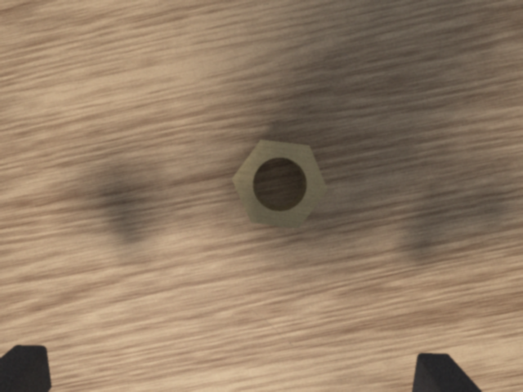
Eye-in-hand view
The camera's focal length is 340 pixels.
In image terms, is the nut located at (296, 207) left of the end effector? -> No
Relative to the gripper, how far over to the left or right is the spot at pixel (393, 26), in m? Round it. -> 0.06 m right
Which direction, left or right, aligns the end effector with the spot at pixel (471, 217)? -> Right
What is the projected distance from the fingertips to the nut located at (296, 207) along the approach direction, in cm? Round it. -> 4 cm
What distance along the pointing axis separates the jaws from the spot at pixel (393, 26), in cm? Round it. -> 6 cm
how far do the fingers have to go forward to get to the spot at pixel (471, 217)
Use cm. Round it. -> 5 cm
